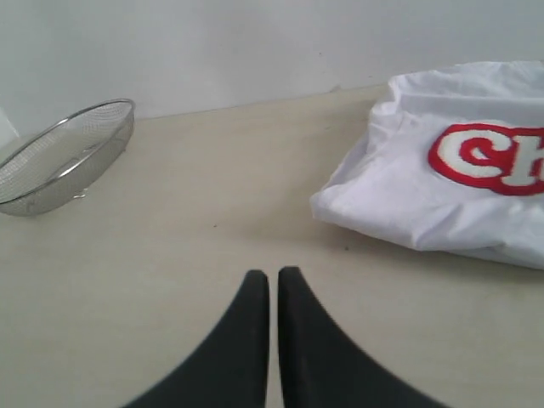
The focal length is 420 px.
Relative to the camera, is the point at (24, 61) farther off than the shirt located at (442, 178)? yes
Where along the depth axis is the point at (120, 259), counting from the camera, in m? 0.494 m
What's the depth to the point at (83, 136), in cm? 84.7 cm
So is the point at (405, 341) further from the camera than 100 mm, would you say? yes
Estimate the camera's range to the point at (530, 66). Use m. 0.493 m
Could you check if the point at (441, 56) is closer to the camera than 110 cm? yes
